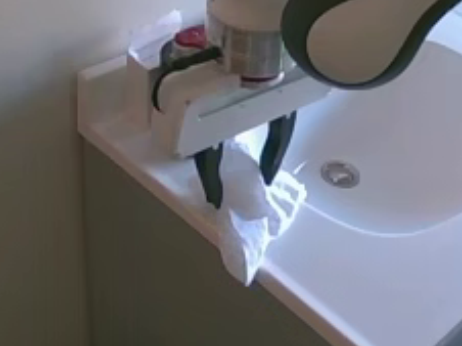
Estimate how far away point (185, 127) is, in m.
0.717
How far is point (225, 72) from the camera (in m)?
0.715
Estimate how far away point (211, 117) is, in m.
0.732
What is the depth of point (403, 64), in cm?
59.1
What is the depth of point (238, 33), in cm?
68.2
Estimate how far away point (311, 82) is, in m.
0.796
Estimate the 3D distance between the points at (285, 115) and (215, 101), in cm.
10.6
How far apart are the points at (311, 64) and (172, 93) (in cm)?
15.8
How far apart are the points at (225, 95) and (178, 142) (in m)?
0.060
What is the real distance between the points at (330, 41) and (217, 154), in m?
0.239
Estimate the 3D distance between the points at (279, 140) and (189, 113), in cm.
14.4
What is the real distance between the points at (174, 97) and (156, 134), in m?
0.051
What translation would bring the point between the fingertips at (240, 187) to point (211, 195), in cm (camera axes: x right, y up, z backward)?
-2.7, -0.8, 4.1
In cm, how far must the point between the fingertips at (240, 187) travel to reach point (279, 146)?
6.2
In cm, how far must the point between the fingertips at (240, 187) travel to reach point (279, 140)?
6.9
